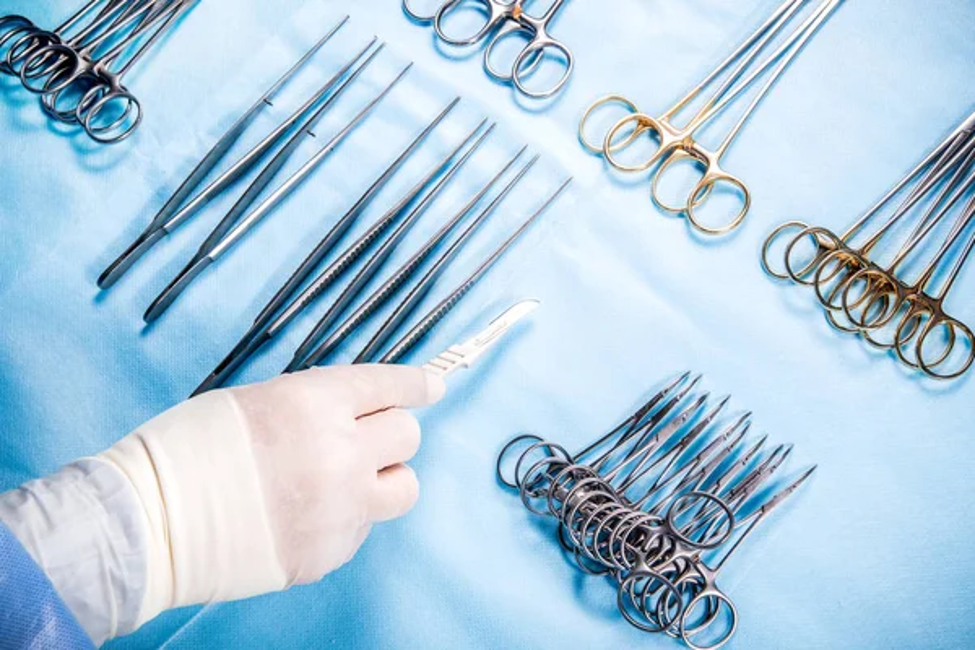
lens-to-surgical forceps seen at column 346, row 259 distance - 589 mm
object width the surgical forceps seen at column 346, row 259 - 16 mm
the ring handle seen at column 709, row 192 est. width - 27 mm
